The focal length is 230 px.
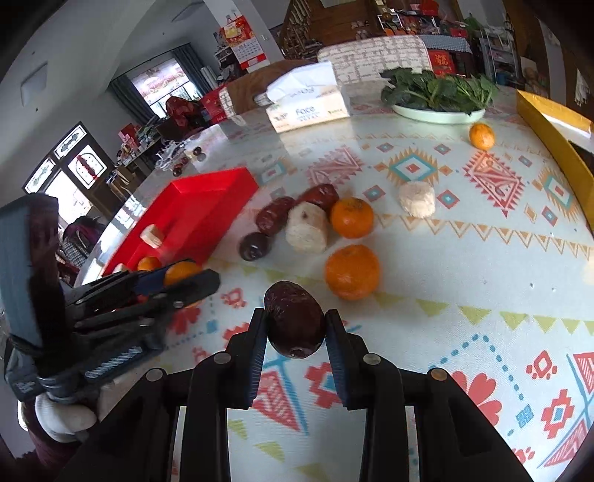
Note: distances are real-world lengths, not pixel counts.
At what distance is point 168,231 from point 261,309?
11.56 inches

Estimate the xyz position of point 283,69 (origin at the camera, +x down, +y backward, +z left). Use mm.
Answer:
(-738, -676, 37)

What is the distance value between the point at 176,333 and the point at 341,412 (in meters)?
0.171

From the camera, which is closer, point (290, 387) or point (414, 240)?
point (290, 387)

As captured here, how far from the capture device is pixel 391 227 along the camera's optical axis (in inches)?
6.74

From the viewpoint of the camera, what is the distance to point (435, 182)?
0.178 m

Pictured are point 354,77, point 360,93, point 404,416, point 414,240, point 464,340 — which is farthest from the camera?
point 354,77

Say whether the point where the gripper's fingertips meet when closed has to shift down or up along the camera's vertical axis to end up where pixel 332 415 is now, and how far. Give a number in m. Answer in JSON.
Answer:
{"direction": "down", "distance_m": 0.058}

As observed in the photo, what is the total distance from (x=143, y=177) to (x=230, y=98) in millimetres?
4003

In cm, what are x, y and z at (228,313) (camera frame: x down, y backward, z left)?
(5.0, -18.7, 5.6)

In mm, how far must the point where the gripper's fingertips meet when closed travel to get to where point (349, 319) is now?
39

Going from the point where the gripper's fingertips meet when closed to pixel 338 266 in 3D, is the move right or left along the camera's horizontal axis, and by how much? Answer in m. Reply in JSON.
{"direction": "right", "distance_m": 0.026}

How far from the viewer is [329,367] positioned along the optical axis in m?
0.129

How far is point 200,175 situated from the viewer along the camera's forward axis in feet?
1.062

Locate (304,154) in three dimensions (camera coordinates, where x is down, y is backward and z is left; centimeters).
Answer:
(-14.5, -30.1, -1.6)

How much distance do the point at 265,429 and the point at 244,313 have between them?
0.310 ft

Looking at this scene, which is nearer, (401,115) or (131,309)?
(131,309)

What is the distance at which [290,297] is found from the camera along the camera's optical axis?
115mm

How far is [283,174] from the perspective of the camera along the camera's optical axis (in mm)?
286

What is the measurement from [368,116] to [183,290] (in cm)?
36.1

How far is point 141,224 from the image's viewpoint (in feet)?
1.185

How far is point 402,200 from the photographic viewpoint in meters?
0.163

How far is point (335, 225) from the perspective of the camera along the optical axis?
0.555ft

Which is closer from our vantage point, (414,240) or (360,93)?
(414,240)

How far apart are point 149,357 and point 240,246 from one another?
0.131 meters

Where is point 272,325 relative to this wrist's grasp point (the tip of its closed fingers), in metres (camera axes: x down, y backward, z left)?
(-0.002, 0.021, 0.011)

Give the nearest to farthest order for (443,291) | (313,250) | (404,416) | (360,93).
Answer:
(404,416) < (443,291) < (313,250) < (360,93)
